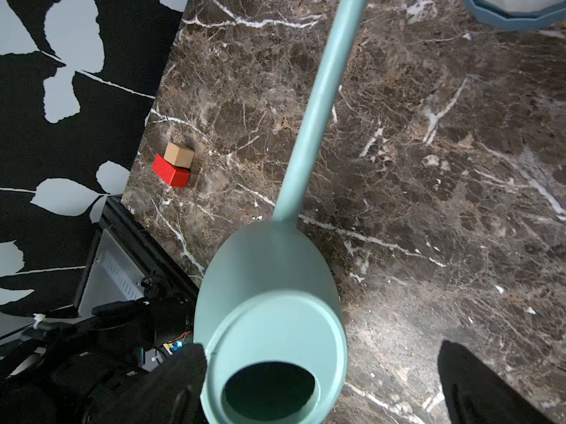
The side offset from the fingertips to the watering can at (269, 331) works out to 1 in left.
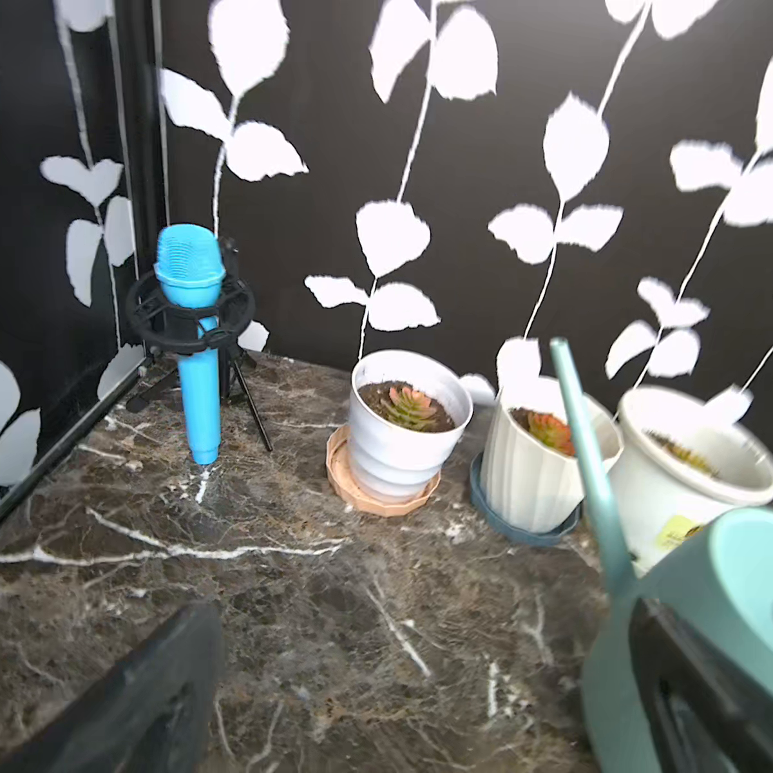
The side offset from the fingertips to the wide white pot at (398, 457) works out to 1 in left.
